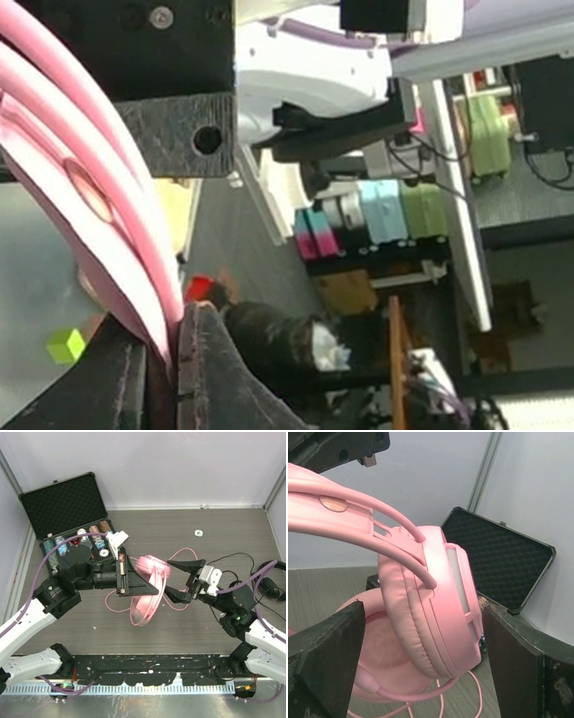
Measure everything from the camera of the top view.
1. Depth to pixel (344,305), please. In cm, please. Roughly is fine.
401
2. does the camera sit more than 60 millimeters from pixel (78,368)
Yes.
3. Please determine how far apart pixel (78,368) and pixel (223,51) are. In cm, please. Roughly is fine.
12
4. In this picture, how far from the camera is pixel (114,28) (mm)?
199
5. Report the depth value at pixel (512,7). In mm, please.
740
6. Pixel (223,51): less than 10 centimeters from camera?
No.
